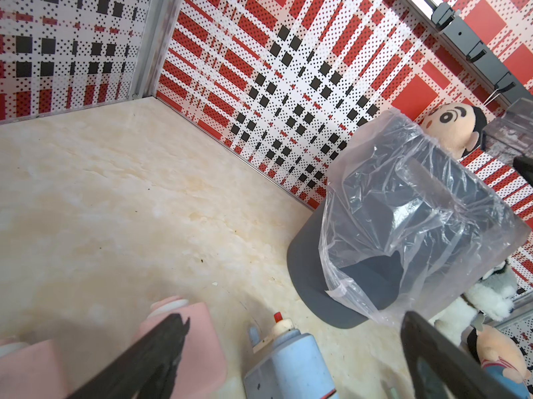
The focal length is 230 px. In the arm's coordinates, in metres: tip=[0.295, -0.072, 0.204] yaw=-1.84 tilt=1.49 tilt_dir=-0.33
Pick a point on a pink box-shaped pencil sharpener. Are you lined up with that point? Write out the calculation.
Pink box-shaped pencil sharpener: at (207, 345)
Where the gripper would land if lowered vertically: below the picture
Offset right in the picture ≈ 0.001 m
Offset up in the picture ≈ 0.040 m
Picture right, in the arm's axes = (cos(yaw), sin(yaw)) = (cos(-1.84), sin(-1.84)) = (-0.266, -0.964)
Picture up, in the arm's axes = (-sin(yaw), cos(yaw)) = (0.964, -0.266)
Move = offset right * picture right + offset up * picture up = 0.001 * (-0.266, -0.964) + 0.040 * (0.964, -0.266) = (0.038, -0.012) m
Goal = tip + move = (0.295, -0.072) + (0.038, -0.012) = (0.333, -0.084) m
Length of the move = sqrt(0.038^2 + (-0.012)^2) = 0.040 m
Lined up (within 0.02 m)? 0.040 >= 0.02, so no
